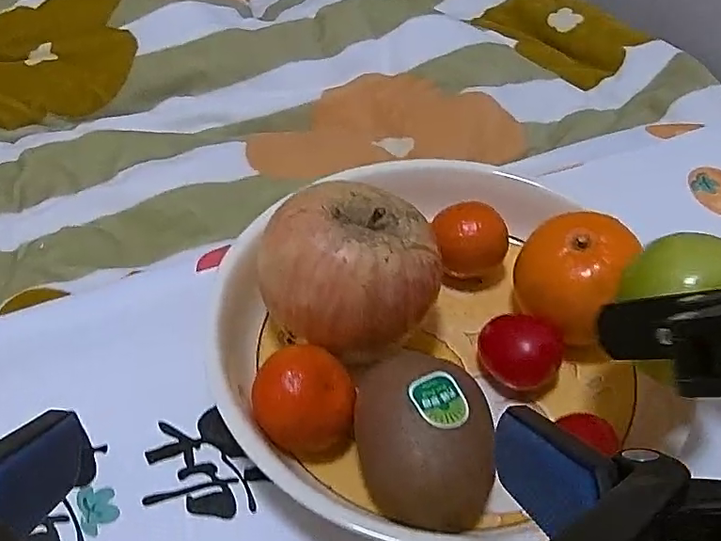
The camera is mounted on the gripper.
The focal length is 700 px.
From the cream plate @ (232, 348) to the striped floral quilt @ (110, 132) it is 52.3cm.
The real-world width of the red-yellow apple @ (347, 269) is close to 6.7cm.
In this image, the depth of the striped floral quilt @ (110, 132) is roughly 73.2cm.
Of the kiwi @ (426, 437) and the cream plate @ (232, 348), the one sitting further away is the cream plate.
